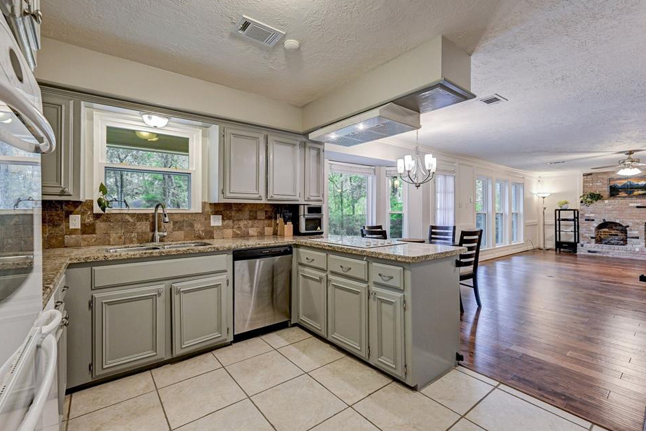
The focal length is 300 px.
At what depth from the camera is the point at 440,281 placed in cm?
228

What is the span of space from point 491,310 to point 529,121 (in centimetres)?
266

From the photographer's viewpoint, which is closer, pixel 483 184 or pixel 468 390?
pixel 468 390

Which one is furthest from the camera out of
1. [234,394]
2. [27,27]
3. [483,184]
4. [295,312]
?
[483,184]

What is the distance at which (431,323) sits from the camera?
219 centimetres

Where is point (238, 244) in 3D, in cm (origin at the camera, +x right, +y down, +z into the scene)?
(-77, 26, 270)

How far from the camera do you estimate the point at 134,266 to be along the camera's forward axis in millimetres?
2190

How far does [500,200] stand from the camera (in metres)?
8.46

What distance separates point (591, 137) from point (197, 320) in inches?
257

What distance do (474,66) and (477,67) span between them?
5 cm

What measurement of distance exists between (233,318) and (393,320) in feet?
4.75

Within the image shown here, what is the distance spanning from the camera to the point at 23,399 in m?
0.59

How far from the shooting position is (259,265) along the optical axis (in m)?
2.85

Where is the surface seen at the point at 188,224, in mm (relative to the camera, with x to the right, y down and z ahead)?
(-1399, 89, 3078)

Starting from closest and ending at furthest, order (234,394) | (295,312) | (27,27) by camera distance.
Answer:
(27,27)
(234,394)
(295,312)

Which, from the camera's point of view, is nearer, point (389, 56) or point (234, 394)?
point (234, 394)

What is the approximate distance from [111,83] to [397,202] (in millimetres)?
4759

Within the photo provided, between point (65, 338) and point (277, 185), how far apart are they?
2.23 metres

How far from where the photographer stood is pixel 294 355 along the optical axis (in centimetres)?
255

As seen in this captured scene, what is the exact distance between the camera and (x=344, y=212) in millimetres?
5176

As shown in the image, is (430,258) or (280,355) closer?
(430,258)

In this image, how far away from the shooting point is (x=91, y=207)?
2.55m

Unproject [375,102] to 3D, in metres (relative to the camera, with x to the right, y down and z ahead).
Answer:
(0.46, -1.01, 2.72)
